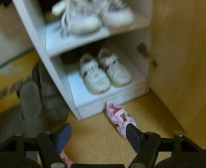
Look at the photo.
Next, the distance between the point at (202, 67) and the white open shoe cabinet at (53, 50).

Roughly 12.6 inches

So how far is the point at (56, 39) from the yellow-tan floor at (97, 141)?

Roughly 13.0 inches

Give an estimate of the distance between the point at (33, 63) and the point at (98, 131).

Roughly 25.3 inches

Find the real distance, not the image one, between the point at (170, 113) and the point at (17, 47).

Roughly 42.9 inches

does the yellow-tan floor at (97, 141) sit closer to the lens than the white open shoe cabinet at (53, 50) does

No

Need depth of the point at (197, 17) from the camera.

Roughly 7.3 inches

